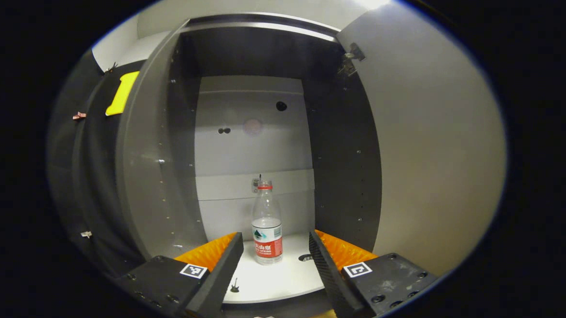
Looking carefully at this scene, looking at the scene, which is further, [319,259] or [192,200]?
[192,200]

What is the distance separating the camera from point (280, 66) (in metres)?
0.41

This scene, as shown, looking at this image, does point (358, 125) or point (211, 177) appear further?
point (211, 177)

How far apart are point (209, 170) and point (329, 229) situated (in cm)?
39.3

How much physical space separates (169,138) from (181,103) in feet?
0.37

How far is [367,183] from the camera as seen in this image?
262mm

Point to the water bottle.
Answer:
[267, 223]

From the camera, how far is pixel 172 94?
20.5 centimetres

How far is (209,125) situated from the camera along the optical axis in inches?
16.28

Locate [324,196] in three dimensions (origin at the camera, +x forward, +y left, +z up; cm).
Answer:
(42.1, -12.2, -12.3)

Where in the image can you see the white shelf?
[275, 283]

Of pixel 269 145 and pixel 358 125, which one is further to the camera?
pixel 269 145

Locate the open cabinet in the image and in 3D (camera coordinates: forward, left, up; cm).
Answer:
[159, 177], at (17.5, 18.2, -3.1)

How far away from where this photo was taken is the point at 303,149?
49.2 cm

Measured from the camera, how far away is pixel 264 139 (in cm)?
45.7

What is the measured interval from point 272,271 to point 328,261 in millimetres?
270

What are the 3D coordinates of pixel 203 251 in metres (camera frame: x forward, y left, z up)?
(0.091, 0.063, -0.085)

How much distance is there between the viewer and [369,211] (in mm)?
251

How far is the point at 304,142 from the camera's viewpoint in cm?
49.5

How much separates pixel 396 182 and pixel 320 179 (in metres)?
0.27

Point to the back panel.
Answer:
(251,148)
